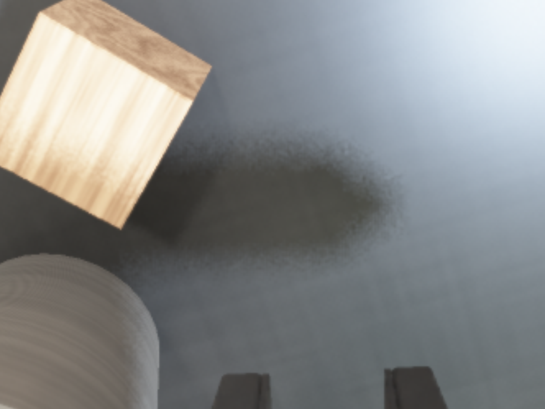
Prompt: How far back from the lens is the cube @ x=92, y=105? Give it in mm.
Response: 186 mm

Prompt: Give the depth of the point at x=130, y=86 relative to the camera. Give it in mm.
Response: 184 mm

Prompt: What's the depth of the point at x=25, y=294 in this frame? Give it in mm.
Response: 210 mm

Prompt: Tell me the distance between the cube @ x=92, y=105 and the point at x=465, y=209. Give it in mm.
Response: 112 mm

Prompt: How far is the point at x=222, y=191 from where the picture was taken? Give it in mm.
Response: 234 mm

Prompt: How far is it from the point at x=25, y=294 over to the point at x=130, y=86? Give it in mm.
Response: 66 mm

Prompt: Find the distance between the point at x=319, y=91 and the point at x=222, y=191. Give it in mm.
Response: 41 mm

